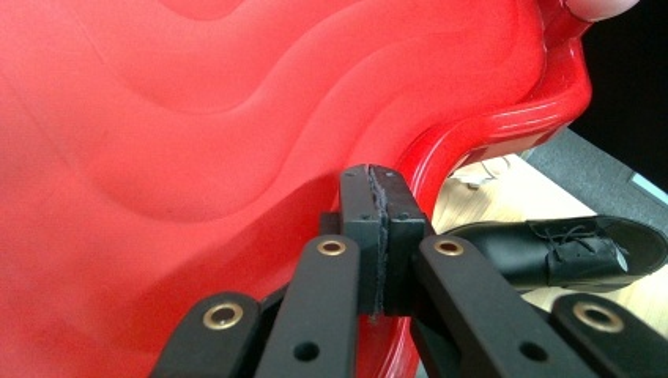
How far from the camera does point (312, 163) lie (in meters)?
0.121

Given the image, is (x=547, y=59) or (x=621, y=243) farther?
(x=621, y=243)

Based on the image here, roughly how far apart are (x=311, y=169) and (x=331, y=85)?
3.1cm

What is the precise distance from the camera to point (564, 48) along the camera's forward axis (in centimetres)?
17.4

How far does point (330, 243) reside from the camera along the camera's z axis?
76mm

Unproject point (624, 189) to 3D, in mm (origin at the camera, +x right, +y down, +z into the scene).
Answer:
(1225, 3, 1430)

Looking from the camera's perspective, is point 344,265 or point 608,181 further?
point 608,181

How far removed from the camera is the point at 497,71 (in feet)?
0.526

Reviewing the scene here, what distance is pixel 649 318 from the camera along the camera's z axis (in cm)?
45.6

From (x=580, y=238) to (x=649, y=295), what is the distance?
19.6cm

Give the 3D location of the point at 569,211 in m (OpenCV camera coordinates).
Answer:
(0.362, 0.035, 0.523)

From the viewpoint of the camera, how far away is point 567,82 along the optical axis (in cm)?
15.6

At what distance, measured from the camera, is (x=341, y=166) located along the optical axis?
116 millimetres

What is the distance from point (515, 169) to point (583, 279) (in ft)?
0.666

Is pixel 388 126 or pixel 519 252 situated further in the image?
pixel 519 252

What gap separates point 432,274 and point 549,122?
0.111m

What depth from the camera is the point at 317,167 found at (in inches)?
4.79
